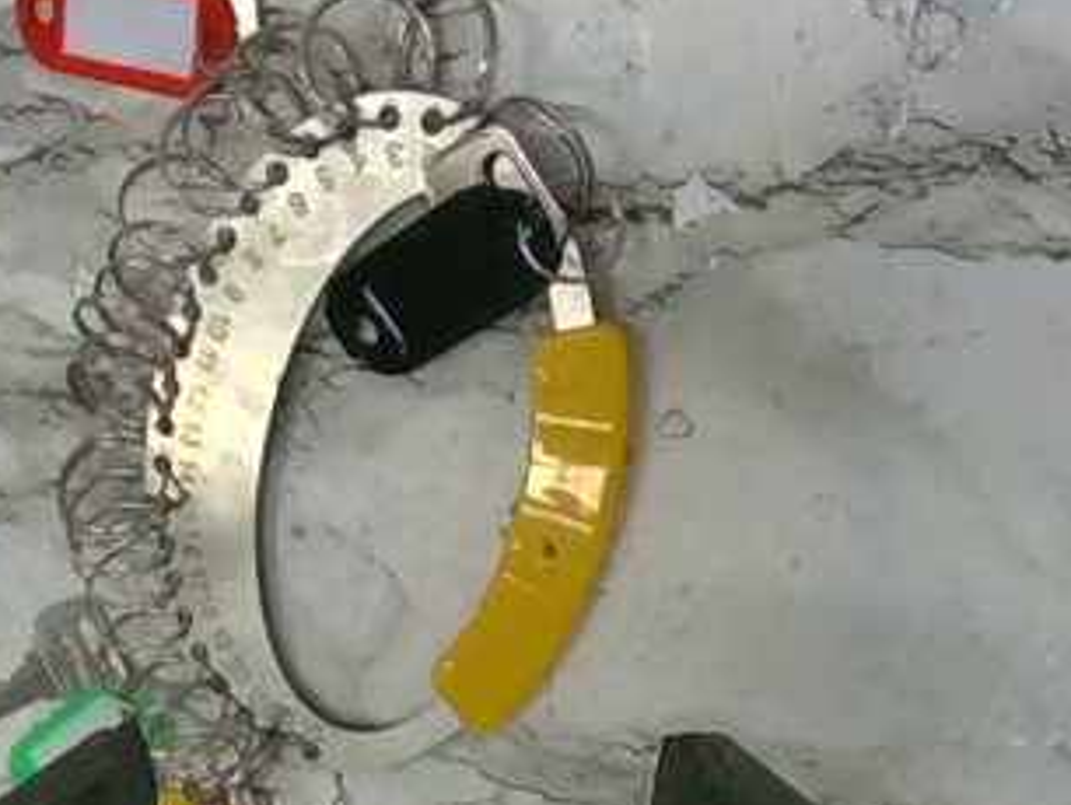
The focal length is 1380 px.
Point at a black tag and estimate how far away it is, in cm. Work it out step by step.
Location: (432, 281)
Edges: (402, 210), (473, 335)
Apparent span = √((473 - 402)² + (335 - 210)²) = 144 px
True span ≈ 2.4 cm
Depth = focal length · true span / apparent span = 1380 · 2.4 / 144 = 23.0 cm
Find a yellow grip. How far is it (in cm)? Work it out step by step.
Location: (530, 526)
Edges: (509, 516), (613, 548)
Apparent span = √((613 - 509)² + (548 - 516)²) = 109 px
True span ≈ 1.9 cm
Depth = focal length · true span / apparent span = 1380 · 1.9 / 109 = 24.1 cm
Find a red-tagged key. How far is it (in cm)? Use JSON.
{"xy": [127, 19], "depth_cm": 25.5}
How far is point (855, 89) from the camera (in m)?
0.212
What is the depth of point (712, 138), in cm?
22.2
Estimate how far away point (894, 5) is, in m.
0.207
